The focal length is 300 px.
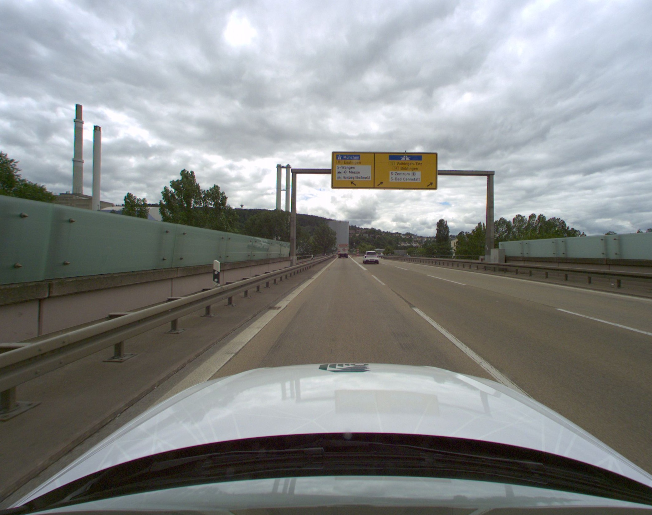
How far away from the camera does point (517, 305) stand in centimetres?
787

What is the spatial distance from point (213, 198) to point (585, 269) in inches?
1012

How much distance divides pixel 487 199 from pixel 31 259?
82.7 feet

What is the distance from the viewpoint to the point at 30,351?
2.70m

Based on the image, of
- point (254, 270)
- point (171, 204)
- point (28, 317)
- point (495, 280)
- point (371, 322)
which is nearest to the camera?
point (28, 317)

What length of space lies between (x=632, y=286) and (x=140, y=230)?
621 inches

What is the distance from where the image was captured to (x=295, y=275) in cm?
1884

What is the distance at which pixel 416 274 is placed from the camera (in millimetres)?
19529

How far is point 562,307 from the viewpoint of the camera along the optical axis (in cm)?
741

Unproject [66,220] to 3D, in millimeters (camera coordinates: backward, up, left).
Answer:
(-4397, 513, 3605)

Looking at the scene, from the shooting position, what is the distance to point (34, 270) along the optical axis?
4.07 m

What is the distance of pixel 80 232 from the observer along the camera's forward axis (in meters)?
4.73

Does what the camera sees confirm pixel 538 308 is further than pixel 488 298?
No

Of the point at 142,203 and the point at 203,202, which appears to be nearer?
the point at 142,203

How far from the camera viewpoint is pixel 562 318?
6.31m

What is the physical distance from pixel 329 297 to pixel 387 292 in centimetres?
230

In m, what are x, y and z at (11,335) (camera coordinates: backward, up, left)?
(-3.82, -0.91, 3.71)

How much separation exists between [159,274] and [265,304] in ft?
9.26

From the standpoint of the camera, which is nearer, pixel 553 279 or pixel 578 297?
pixel 578 297

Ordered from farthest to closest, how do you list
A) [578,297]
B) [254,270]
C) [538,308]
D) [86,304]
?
[254,270], [578,297], [538,308], [86,304]

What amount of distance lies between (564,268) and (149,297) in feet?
51.9

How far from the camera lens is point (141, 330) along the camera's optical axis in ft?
13.6

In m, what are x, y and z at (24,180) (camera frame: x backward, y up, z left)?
(-27.20, 6.56, 25.85)
